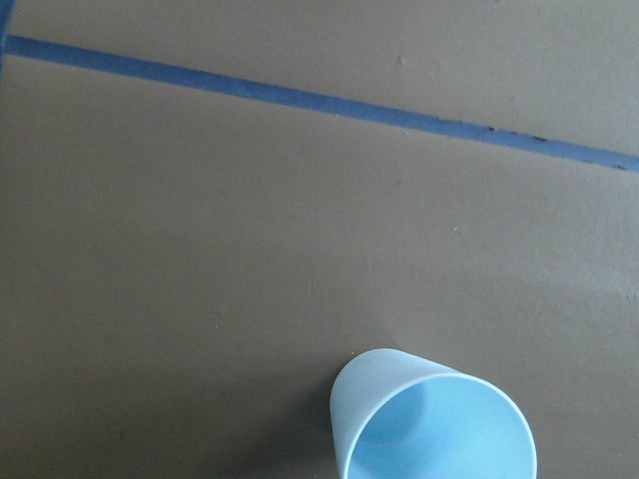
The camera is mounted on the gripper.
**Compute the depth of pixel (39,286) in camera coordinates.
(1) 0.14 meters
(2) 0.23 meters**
2

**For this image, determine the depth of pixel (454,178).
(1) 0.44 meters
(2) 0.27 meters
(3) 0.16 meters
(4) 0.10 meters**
2

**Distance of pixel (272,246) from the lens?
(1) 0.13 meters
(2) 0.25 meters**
2

